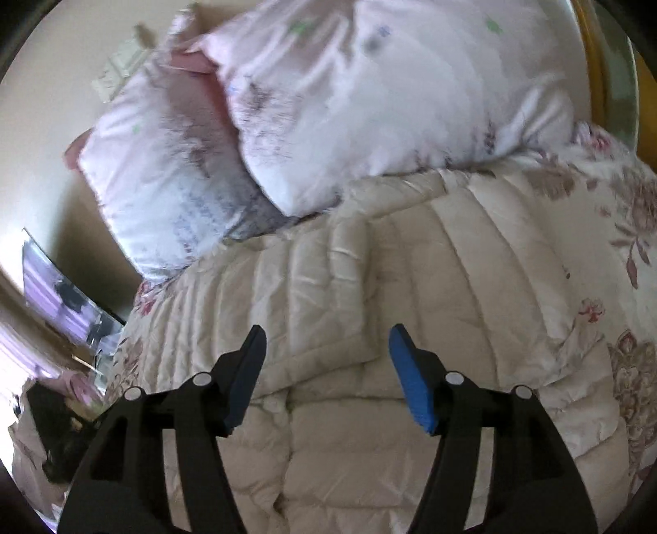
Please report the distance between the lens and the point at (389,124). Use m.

0.245m

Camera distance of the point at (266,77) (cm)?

25.4cm

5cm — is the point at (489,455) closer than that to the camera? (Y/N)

N

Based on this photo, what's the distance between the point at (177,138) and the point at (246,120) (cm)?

12.5cm

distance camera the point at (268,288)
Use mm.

245mm

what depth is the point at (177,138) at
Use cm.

30.9cm

